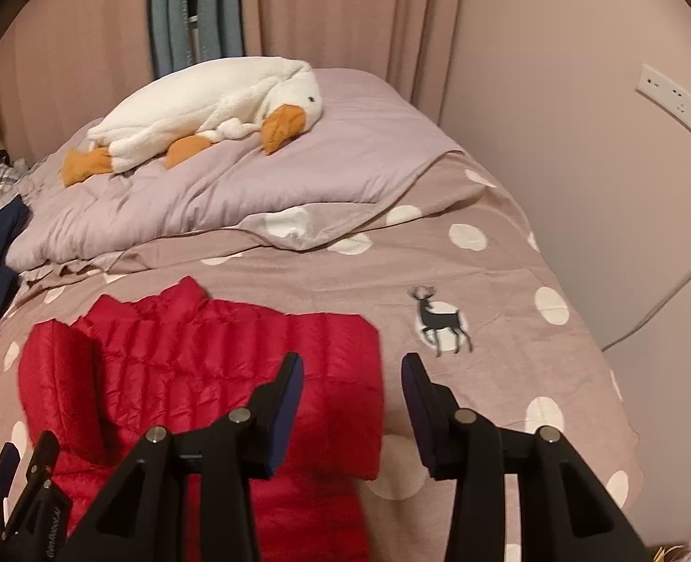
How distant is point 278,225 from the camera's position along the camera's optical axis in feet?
1.421

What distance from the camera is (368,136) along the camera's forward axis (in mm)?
575

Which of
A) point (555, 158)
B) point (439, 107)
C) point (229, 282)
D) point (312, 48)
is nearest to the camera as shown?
point (229, 282)

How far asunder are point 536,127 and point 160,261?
1.084m

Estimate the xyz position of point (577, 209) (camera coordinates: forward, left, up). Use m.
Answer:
(0.635, -0.691, 0.220)

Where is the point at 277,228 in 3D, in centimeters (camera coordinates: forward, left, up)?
(43.1, 10.5, 8.1)

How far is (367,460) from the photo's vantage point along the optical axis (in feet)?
0.675

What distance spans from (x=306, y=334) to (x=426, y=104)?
130.9 cm

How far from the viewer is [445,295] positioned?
374 mm

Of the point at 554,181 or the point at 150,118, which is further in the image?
the point at 554,181

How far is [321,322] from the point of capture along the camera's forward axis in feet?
0.922

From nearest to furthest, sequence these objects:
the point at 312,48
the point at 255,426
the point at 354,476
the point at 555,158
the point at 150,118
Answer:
1. the point at 255,426
2. the point at 354,476
3. the point at 150,118
4. the point at 555,158
5. the point at 312,48

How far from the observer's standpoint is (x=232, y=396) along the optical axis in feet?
0.780

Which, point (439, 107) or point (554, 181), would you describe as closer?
point (554, 181)

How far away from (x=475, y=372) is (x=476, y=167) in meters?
0.421

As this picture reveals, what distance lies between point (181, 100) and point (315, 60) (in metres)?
0.726

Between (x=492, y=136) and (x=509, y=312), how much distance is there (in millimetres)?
908

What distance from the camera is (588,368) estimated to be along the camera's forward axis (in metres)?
0.294

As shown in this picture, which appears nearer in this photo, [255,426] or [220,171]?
[255,426]

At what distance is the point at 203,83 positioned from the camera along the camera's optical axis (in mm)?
455

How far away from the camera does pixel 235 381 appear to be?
0.247 m

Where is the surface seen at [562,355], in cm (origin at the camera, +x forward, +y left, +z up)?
(31.0, -30.3, -10.2)

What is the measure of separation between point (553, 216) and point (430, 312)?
72.8cm
